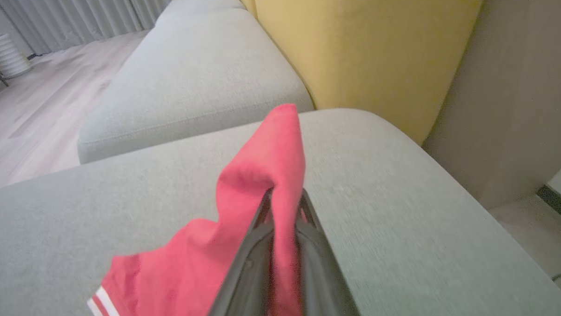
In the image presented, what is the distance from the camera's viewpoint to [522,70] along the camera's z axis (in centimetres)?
39.5

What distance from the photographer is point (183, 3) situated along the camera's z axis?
1711 millimetres

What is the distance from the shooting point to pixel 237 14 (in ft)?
3.787

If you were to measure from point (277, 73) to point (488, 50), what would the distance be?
17.21 inches

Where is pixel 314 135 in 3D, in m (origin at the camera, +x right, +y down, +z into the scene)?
(0.050, -0.033, 0.341)

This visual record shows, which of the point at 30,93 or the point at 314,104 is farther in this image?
the point at 30,93

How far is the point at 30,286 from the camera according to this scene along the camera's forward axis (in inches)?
7.64

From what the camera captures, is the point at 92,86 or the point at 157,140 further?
the point at 92,86

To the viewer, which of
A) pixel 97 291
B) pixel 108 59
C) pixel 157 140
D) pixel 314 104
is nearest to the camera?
pixel 97 291

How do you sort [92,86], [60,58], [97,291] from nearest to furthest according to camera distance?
[97,291]
[92,86]
[60,58]

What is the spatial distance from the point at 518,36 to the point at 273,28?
2.383 feet

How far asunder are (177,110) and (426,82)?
53.9cm

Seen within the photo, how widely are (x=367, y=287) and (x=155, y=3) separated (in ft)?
12.266

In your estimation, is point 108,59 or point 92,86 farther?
point 108,59

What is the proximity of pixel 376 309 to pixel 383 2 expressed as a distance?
438 mm

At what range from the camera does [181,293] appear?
0.483 ft

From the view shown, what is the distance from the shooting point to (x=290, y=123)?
11.0 cm

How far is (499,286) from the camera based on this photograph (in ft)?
0.562

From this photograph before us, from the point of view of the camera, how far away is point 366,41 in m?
0.417

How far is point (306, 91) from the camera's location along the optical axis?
569 mm

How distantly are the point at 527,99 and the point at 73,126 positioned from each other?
1842mm

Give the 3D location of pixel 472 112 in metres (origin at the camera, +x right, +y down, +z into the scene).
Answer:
(0.431, -0.103, 0.505)

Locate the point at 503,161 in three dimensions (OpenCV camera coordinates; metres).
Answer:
(0.484, 0.007, 0.477)
